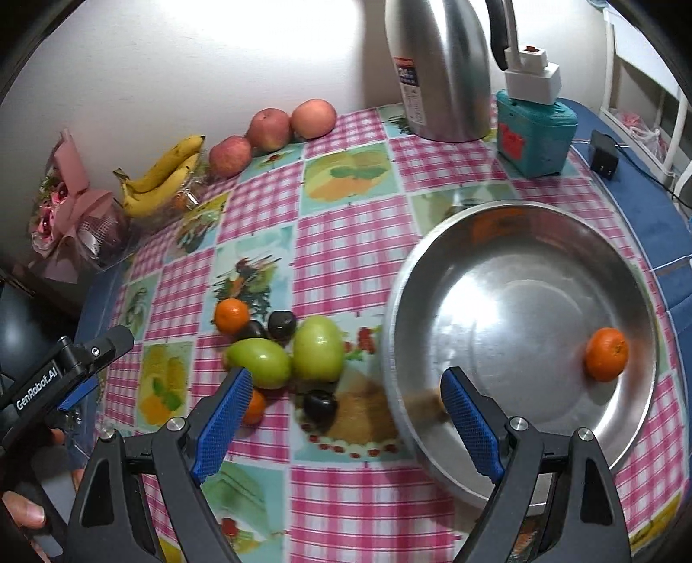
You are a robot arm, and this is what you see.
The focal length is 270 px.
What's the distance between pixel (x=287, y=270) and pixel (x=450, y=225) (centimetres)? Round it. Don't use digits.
Sixteen centimetres.
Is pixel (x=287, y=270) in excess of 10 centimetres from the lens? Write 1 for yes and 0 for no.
1
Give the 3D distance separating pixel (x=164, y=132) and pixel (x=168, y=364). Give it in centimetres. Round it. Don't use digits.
Forty-four centimetres.
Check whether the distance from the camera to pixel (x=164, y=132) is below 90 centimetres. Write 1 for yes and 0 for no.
1
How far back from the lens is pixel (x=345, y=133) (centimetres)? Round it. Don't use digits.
Thirty-five centimetres.
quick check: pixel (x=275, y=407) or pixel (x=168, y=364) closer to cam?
Pixel (x=275, y=407).
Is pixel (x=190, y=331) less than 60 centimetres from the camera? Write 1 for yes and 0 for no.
1
